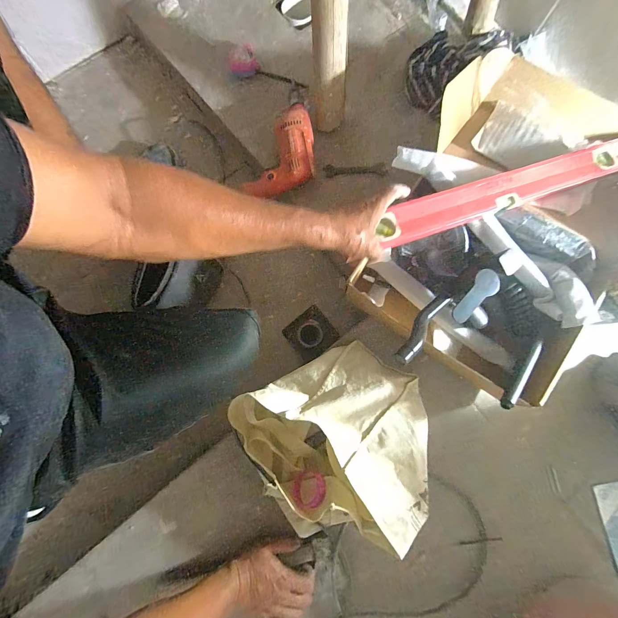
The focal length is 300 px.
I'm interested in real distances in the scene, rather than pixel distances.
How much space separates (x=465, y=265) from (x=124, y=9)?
0.997 metres

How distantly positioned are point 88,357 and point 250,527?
39.6 cm

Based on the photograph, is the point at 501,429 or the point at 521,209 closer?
the point at 521,209

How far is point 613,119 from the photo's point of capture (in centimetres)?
65.2

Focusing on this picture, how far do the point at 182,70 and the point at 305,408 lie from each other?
0.854m

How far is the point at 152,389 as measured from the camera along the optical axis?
44.3cm

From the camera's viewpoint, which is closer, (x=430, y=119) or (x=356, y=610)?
(x=356, y=610)

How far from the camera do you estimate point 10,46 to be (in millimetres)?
360

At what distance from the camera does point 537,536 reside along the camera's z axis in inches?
21.73

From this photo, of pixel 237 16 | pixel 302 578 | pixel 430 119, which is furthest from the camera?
pixel 237 16

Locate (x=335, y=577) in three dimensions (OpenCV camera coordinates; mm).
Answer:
(46, 469, 533)

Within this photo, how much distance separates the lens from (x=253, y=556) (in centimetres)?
48.7

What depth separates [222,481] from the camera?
1.864ft

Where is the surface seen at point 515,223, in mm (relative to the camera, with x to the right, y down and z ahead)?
(364, -151, 538)

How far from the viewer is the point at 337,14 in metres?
0.520

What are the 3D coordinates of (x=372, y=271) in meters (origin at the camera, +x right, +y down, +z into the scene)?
(0.128, -0.075, 0.614)

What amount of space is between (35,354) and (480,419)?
696 mm

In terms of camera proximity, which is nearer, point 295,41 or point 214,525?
point 214,525

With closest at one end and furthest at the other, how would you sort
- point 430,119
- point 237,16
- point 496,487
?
1. point 496,487
2. point 430,119
3. point 237,16

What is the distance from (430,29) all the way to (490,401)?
0.880m

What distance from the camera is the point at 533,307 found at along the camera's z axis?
21.46 inches

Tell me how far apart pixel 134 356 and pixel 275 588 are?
432 mm

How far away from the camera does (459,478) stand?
58.4cm
